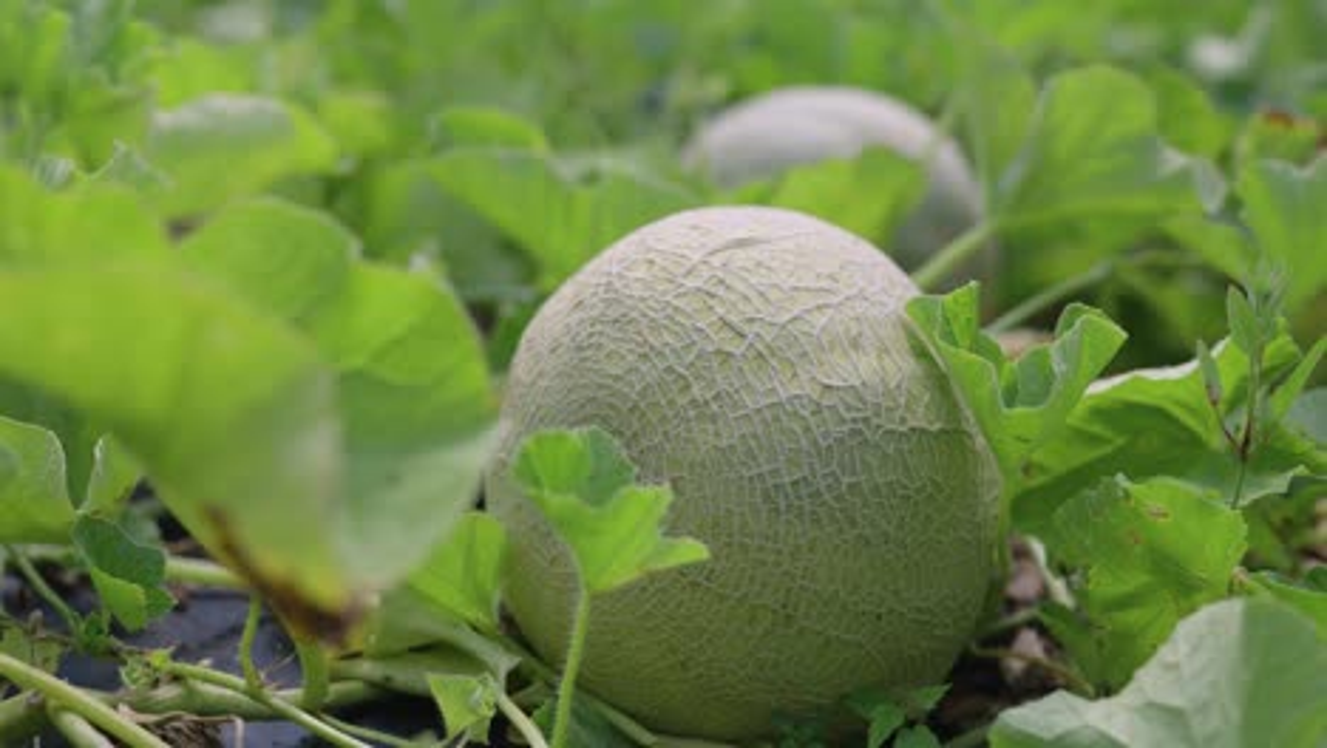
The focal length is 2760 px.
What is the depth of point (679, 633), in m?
0.822
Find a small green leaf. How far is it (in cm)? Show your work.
Location: (1155, 434)
Endpoints: (1013, 497), (1300, 358)
Size in the image = sqrt((1300 - 1013)^2 + (497 - 358)^2) = 319 px
Actual size ≈ 10.1 cm
Depth = focal length * actual size / size in the image = 2760 * 10.1 / 319 = 87.4 cm
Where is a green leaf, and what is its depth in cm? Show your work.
Location: (375, 372)
Endpoints: (270, 199), (452, 522)
Size in the image = sqrt((452 - 270)^2 + (522 - 199)^2) = 371 px
Actual size ≈ 9.0 cm
Depth = focal length * actual size / size in the image = 2760 * 9.0 / 371 = 67.0 cm
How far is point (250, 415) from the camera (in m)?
0.613
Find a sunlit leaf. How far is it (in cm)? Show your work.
Location: (599, 508)
Endpoints: (531, 437), (667, 568)
Size in the image = sqrt((667 - 531)^2 + (568 - 437)^2) = 189 px
Actual size ≈ 4.9 cm
Depth = focal length * actual size / size in the image = 2760 * 4.9 / 189 = 71.6 cm
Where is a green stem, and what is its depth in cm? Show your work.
Location: (1249, 423)
Endpoints: (1234, 508), (1260, 341)
Size in the image = sqrt((1260 - 1234)^2 + (508 - 341)^2) = 169 px
Actual size ≈ 5.1 cm
Depth = focal length * actual size / size in the image = 2760 * 5.1 / 169 = 83.3 cm
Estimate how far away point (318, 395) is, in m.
0.614
